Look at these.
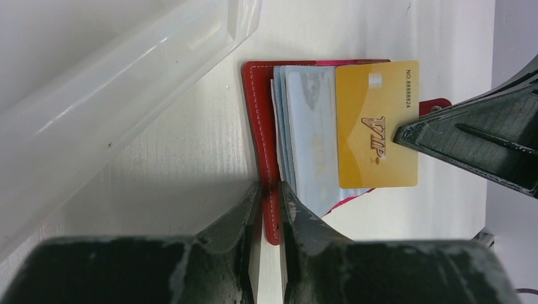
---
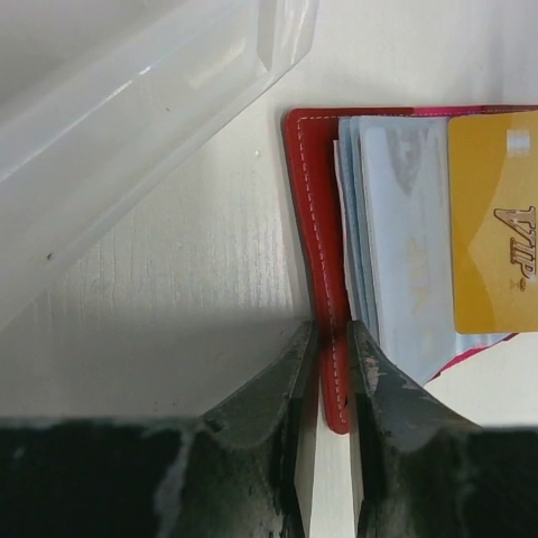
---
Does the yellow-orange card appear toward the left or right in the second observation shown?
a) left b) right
b
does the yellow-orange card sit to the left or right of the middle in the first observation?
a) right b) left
a
